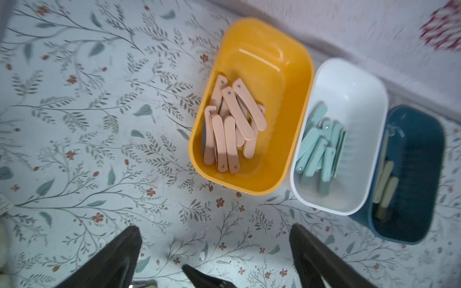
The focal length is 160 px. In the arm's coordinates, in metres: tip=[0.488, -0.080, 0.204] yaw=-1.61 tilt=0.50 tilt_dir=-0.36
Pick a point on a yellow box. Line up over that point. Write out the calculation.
Yellow box: at (250, 27)
Going straight down, the gripper lands at: (201, 172)
Error right in the image: about 0.076 m
Error up in the image: about 0.222 m
Image right, in the arm's axes = (cos(yaw), sin(yaw)) = (cos(-1.61), sin(-1.61)) = (-0.039, -0.999)
Image up, in the arm's axes = (-sin(yaw), cos(yaw)) = (0.999, -0.039)
Move = error right * image right + error up * image up = 0.076 * (-0.039, -0.999) + 0.222 * (0.999, -0.039) = (0.219, -0.085) m
Goal = tip + move = (0.488, -0.080) + (0.219, -0.085) = (0.707, -0.165) m
Length of the move = sqrt(0.219^2 + (-0.085)^2) = 0.235 m
Lined up already (within 0.02 m)? 0.235 >= 0.02, so no
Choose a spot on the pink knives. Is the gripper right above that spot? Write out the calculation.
Pink knives: at (232, 124)
Going straight down, the gripper lands at: (201, 172)
Error right in the image: about 0.053 m
Error up in the image: about 0.081 m
Image right, in the arm's axes = (cos(yaw), sin(yaw)) = (cos(-1.61), sin(-1.61)) = (-0.039, -0.999)
Image up, in the arm's axes = (-sin(yaw), cos(yaw)) = (0.999, -0.039)
Move = error right * image right + error up * image up = 0.053 * (-0.039, -0.999) + 0.081 * (0.999, -0.039) = (0.079, -0.056) m
Goal = tip + move = (0.488, -0.080) + (0.079, -0.056) = (0.567, -0.136) m
Length of the move = sqrt(0.079^2 + (-0.056)^2) = 0.097 m
Lined up (within 0.02 m)? 0.097 >= 0.02, so no
